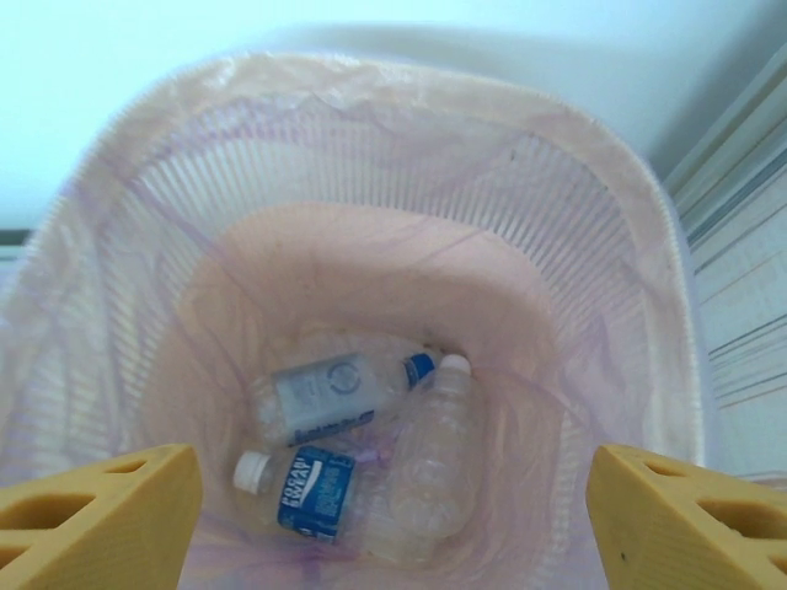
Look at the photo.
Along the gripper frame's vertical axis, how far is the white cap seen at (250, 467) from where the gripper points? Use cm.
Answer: It's 22.6 centimeters down in the gripper's frame.
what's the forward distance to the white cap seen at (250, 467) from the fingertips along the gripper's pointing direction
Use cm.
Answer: The white cap seen at (250, 467): 21.0 centimeters.
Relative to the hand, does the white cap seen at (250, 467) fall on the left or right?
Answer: left
